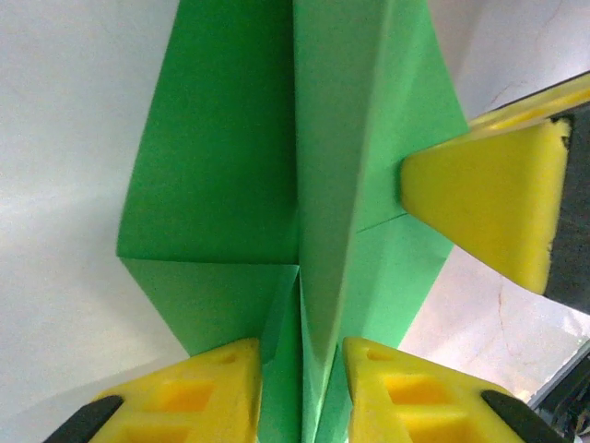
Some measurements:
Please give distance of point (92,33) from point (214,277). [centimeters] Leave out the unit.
5.6
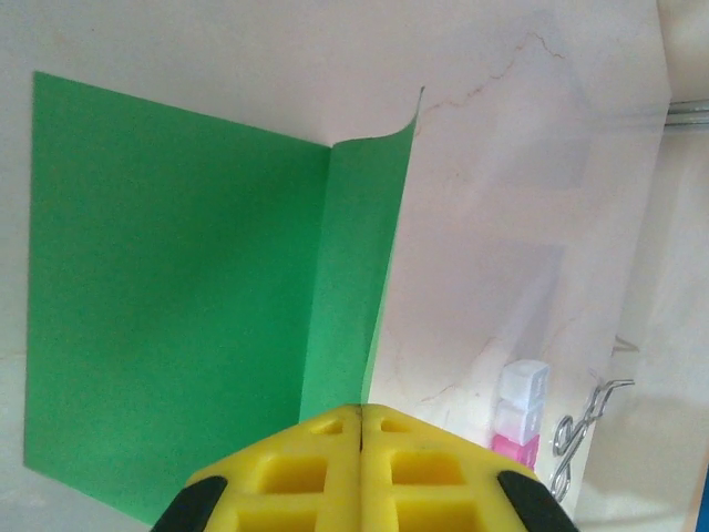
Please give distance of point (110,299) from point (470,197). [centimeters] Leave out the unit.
20.0
